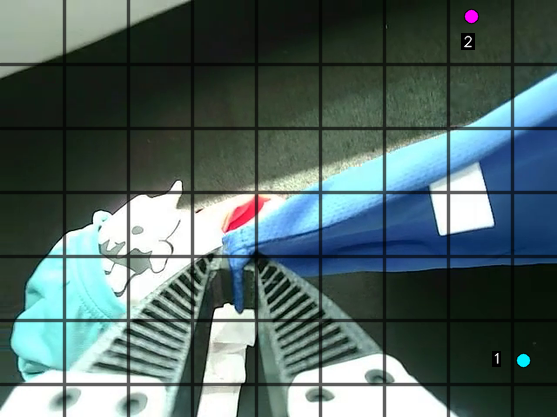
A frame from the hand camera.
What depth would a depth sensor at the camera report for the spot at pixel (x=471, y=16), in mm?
371 millimetres
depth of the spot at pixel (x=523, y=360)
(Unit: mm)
294 millimetres
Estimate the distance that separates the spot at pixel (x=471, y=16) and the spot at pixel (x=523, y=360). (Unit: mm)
302 millimetres
